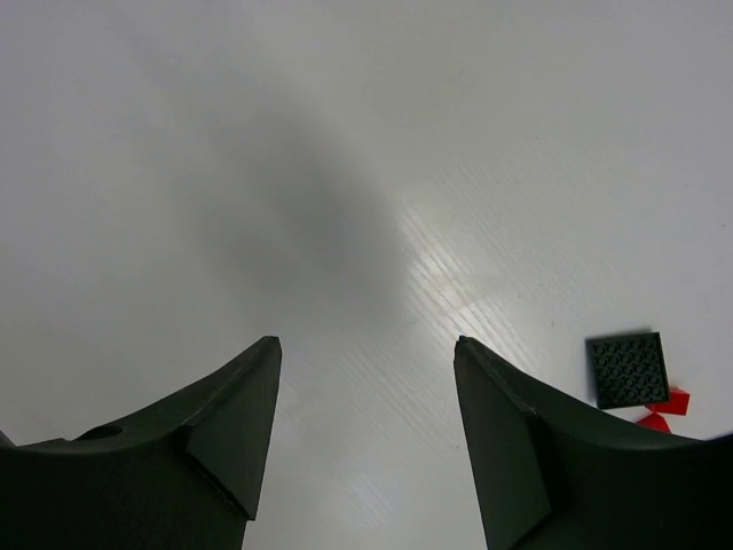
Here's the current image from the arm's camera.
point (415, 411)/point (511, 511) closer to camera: Point (511, 511)
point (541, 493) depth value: 77 mm
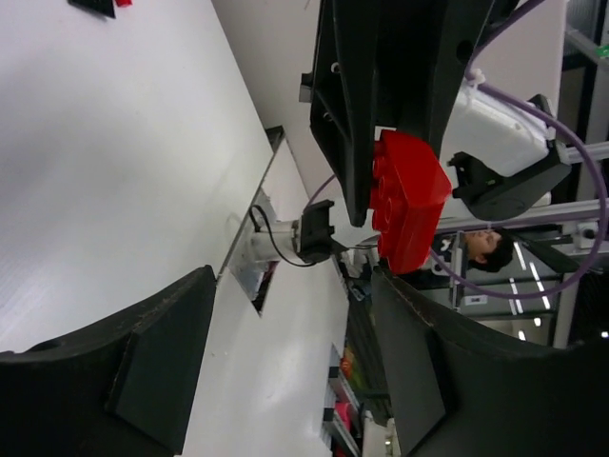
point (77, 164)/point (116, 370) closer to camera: Point (116, 370)
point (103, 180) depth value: 371 mm
